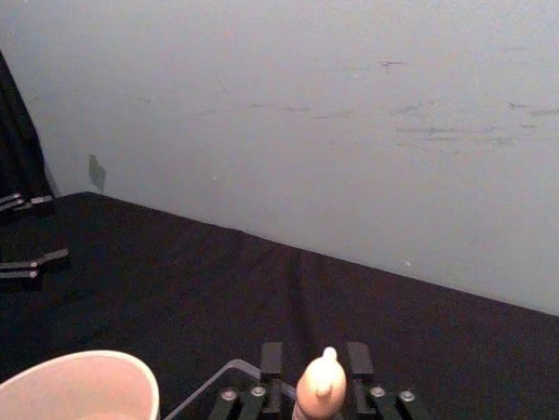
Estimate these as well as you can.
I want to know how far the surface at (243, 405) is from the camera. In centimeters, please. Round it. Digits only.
13
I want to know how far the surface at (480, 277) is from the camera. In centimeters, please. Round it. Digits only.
41
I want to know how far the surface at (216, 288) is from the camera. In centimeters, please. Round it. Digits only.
49
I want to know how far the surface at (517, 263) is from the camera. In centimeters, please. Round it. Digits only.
38
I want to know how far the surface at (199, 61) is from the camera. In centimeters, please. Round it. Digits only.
53
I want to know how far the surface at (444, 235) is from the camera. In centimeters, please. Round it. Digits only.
41
